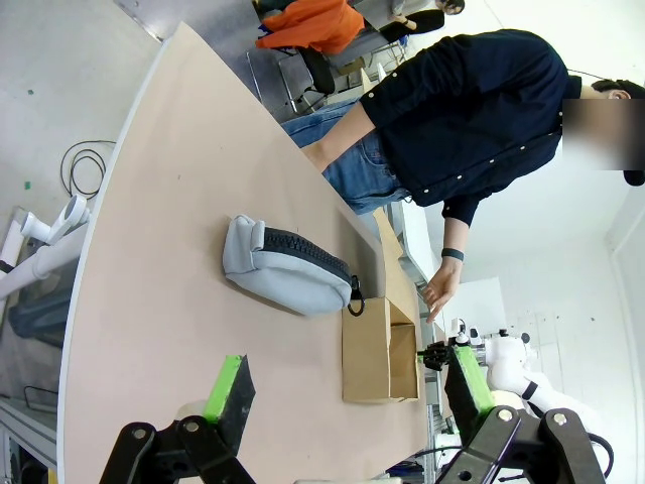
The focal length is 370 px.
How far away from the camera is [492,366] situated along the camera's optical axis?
3.063 feet

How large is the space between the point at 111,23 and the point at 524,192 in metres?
2.972

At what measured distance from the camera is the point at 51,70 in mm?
909

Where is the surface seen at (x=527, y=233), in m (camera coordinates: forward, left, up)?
(3.050, -1.912, 0.133)

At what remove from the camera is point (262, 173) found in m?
0.520

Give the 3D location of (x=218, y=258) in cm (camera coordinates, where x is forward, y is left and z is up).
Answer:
(39.6, 11.7, -1.2)

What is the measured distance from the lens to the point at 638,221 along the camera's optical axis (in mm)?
2320

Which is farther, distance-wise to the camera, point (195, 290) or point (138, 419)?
point (195, 290)

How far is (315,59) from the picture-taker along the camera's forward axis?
217.2 centimetres

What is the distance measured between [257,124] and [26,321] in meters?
0.818

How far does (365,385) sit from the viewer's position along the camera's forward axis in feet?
1.945

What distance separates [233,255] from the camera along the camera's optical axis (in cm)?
37.9

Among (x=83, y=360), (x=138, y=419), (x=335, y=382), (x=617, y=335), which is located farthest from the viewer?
(x=617, y=335)

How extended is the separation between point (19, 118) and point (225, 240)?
1008 millimetres

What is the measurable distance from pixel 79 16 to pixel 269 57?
163.0cm

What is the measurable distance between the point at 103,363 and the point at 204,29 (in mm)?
2090

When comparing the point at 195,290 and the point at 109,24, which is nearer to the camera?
the point at 195,290

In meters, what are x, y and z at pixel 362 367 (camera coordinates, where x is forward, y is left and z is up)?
(0.609, -0.068, -0.208)

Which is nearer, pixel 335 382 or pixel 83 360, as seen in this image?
pixel 83 360

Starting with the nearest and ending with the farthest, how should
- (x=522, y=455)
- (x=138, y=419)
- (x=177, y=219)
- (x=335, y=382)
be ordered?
(x=522, y=455) < (x=138, y=419) < (x=177, y=219) < (x=335, y=382)

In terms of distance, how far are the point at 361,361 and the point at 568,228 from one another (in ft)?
10.660

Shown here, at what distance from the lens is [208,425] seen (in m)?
0.095

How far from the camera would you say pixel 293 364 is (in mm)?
490
